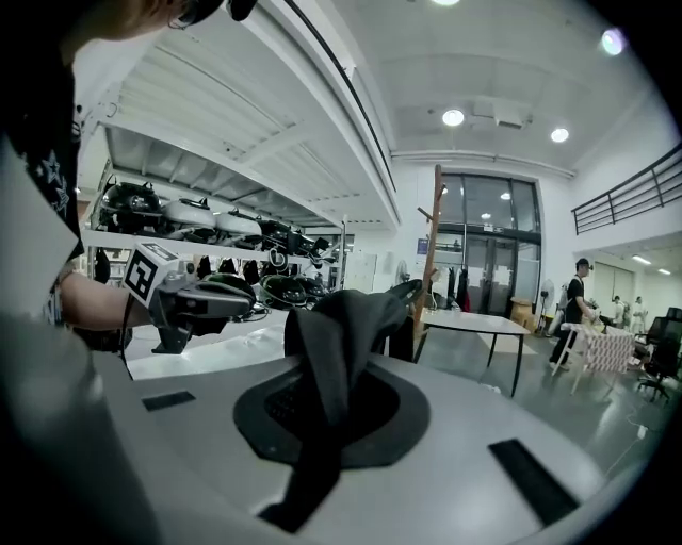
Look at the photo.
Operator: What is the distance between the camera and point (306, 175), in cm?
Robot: 256.5
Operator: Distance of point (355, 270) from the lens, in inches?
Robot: 185.9
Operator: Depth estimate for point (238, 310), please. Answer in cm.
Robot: 21.9
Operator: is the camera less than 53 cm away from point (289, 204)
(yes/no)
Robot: No.
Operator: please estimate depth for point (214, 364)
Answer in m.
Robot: 0.939
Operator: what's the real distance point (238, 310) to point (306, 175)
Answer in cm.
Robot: 295.3
